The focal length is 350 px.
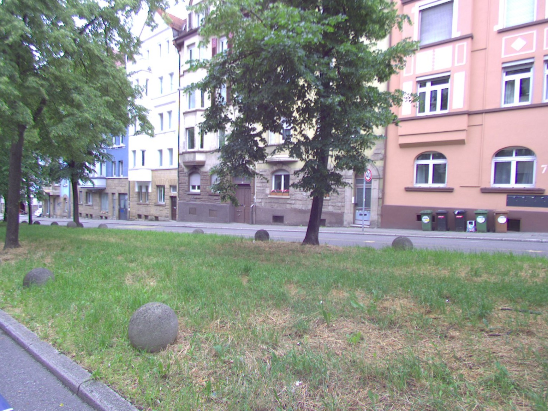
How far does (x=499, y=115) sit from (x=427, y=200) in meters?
4.43

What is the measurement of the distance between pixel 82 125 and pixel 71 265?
370 cm

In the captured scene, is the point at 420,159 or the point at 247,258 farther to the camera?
the point at 420,159

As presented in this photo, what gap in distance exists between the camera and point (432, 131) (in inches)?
653

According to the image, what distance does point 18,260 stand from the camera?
779 cm

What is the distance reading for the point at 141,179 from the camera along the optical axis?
105 ft

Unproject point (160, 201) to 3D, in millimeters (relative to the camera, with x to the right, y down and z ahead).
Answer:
(-10669, -373, 32438)

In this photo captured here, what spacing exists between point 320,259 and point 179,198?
79.9ft

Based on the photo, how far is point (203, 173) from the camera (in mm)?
27573

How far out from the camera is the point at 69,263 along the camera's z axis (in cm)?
745

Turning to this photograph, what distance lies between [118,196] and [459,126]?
3252 cm

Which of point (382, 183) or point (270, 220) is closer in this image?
point (382, 183)

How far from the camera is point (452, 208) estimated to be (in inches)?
638

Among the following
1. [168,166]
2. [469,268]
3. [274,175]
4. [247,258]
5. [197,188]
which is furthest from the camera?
[168,166]

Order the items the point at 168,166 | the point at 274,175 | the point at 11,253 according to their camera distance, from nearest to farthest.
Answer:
the point at 11,253 < the point at 274,175 < the point at 168,166

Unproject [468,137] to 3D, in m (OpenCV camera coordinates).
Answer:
(8.50, -2.91, 15.91)

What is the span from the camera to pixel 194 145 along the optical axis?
30.4 m

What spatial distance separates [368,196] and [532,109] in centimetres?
772

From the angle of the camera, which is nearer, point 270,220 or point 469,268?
point 469,268

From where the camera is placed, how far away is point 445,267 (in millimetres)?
6040

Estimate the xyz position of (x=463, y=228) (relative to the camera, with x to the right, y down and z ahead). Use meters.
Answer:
(8.05, 0.97, 15.49)

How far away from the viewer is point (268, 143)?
847cm

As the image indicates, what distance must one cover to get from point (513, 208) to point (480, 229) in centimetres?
148
